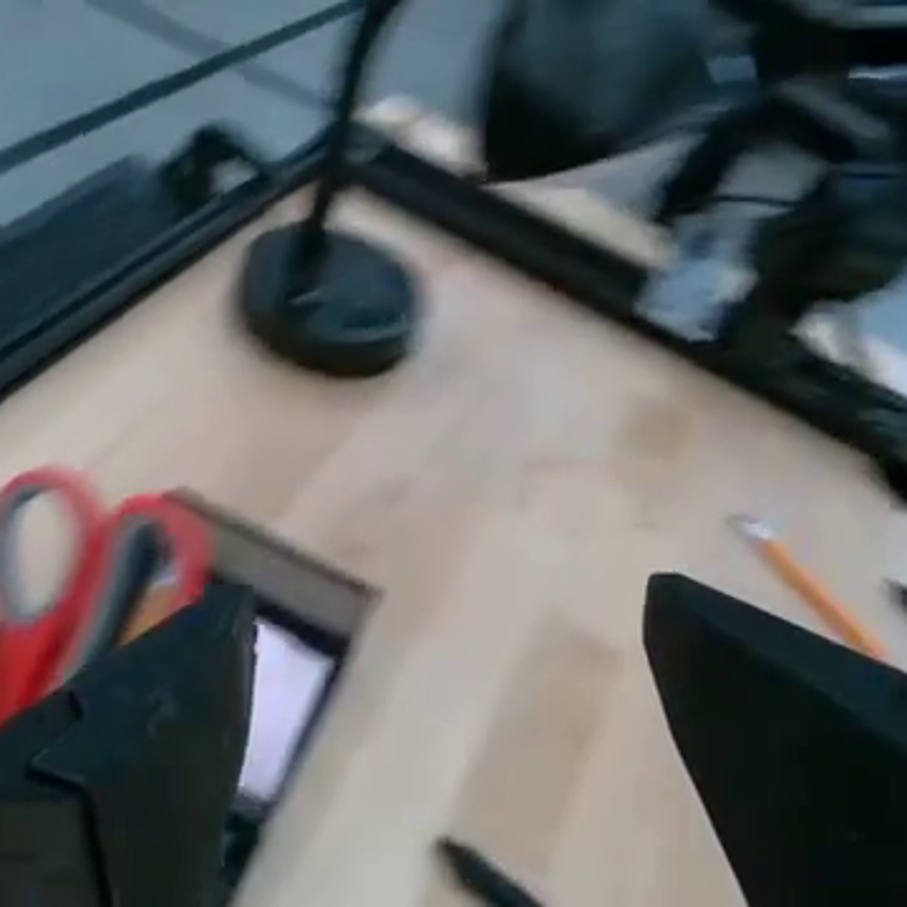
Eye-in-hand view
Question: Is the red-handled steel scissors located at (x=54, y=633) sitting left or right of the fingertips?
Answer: left

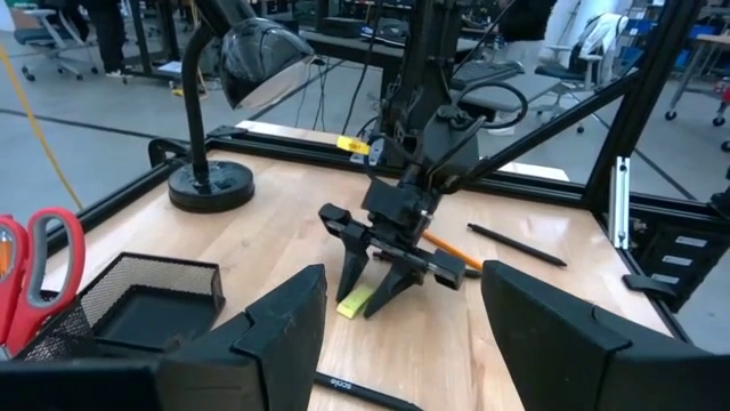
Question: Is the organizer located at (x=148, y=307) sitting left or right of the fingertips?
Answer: left

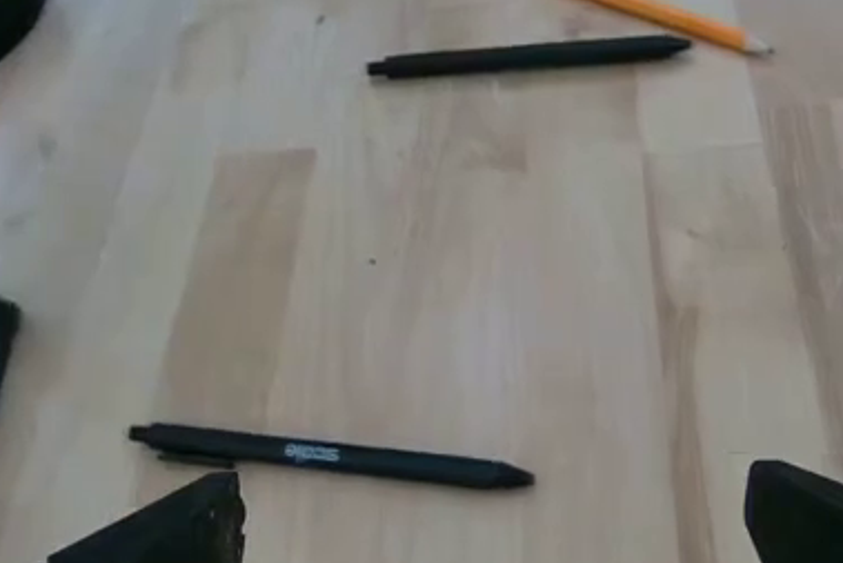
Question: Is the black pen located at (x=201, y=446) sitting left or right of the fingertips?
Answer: left

